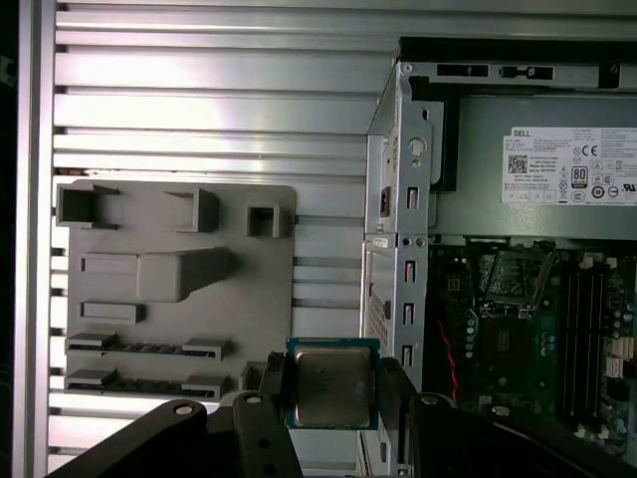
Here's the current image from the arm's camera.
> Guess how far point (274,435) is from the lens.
Maybe 3.7 inches.
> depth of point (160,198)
About 14.7 inches from the camera.
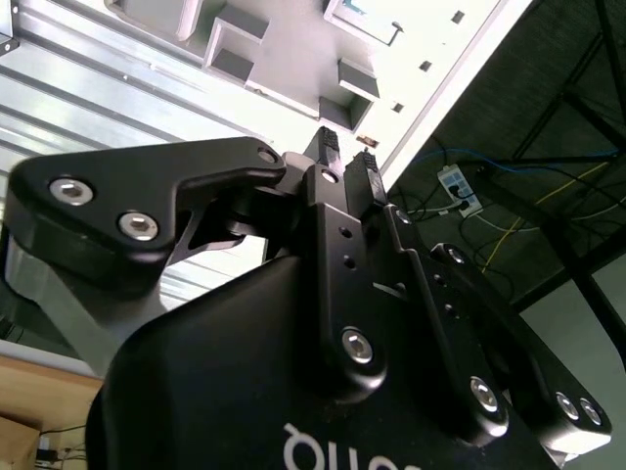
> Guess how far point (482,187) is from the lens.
Maybe 53.8 inches.
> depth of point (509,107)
About 46.9 inches from the camera.
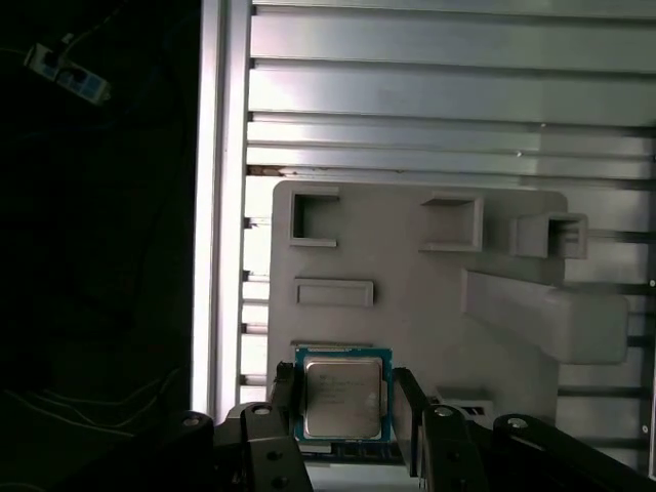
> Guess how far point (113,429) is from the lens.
Maybe 45.7 inches.
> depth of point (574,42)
About 11.8 inches from the camera.
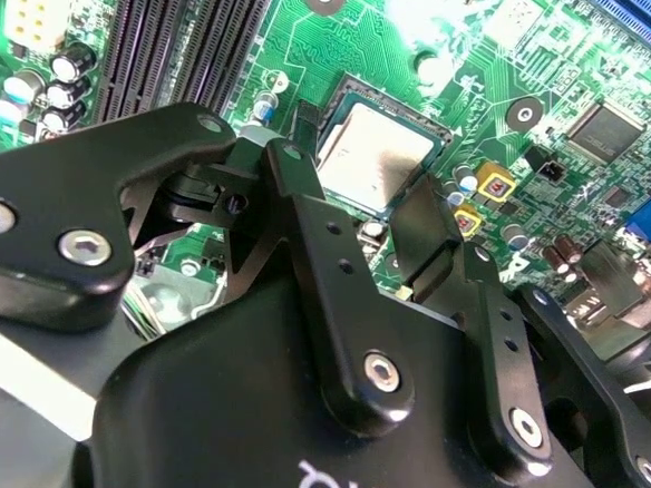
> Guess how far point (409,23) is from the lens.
Maybe 5.0 inches.
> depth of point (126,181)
About 3.1 inches from the camera.
